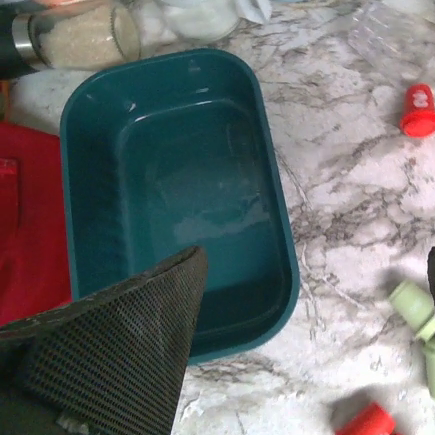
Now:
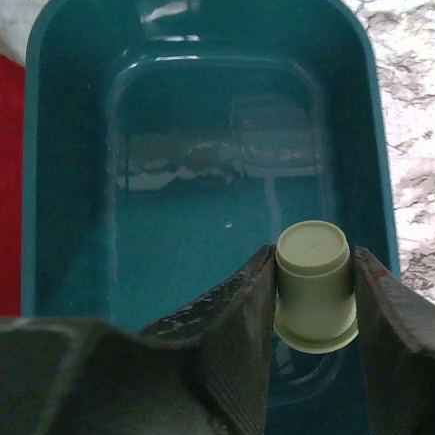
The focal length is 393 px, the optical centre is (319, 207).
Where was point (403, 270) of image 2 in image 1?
[327, 227]
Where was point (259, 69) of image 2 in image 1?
[208, 109]
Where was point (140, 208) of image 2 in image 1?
[142, 213]
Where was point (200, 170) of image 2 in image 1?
[177, 182]
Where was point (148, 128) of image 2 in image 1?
[142, 162]
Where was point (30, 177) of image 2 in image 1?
[67, 196]
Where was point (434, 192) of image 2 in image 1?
[346, 167]
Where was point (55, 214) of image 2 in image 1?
[84, 217]
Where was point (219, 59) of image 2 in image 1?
[181, 108]
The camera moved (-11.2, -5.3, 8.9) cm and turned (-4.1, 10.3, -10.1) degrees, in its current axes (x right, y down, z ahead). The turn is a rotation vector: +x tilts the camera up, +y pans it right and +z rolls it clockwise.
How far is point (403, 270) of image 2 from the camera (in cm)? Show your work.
Same point in image 1: (327, 227)
Lens distortion: small
With the camera's turn undone = (327, 227) rotated by (4.1, -10.3, 10.1) degrees = (255, 194)
Parallax in x = 255 - 403 = -148 px
Pixels from centre = 255 - 319 = -64 px
Depth = (focal length × move right - pixels from centre × move ahead) / parallax = (393 × (-11.2) - (-64) × 8.9) / (-148) = (-4401.6 - (-569.6)) / (-148) = -3832 / (-148) = 25.9 cm
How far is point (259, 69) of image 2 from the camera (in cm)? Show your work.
Same point in image 1: (208, 109)
Lens distortion: small
With the camera's turn undone = (208, 109) rotated by (4.1, -10.3, 10.1) degrees = (147, 44)
Parallax in x = 147 - 259 = -112 px
Pixels from centre = 147 - 319 = -172 px
Depth = (focal length × move right - pixels from centre × move ahead) / parallax = (393 × (-11.2) - (-172) × 8.9) / (-112) = (-4401.6 - (-1530.8)) / (-112) = -2870.8 / (-112) = 25.6 cm
